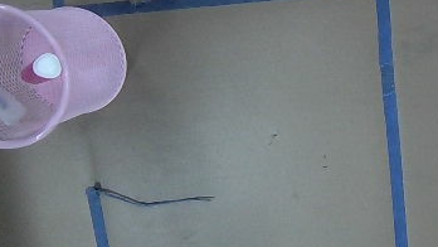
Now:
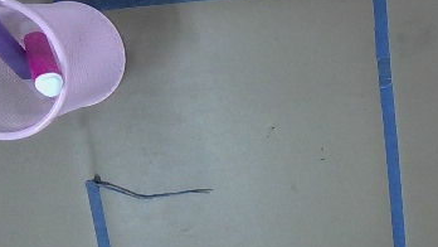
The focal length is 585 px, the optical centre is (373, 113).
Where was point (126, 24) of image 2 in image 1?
[127, 30]
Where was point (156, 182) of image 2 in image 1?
[157, 189]
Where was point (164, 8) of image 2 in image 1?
[165, 14]
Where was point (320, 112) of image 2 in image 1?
[322, 120]
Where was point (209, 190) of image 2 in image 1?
[210, 198]
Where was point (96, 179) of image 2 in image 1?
[96, 186]
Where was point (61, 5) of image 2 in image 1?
[60, 11]
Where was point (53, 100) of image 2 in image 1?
[53, 107]
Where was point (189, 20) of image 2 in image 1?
[190, 27]
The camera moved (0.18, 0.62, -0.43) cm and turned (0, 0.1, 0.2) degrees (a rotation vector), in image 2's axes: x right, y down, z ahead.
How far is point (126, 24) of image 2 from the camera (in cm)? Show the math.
In image 1: (127, 30)
Lens distortion: small
Without the rotation = (127, 30) rotated by (0, -0.1, -0.2) degrees = (126, 31)
Parallax in y = 31 - 24 = 7 px, too small to triangulate
Depth ~ 45.3 cm
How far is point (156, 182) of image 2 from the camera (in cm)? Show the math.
In image 1: (157, 189)
Lens distortion: small
Without the rotation = (157, 189) rotated by (0, -0.1, -0.2) degrees = (156, 190)
Parallax in y = 190 - 182 = 8 px, too small to triangulate
Depth ~ 47.8 cm
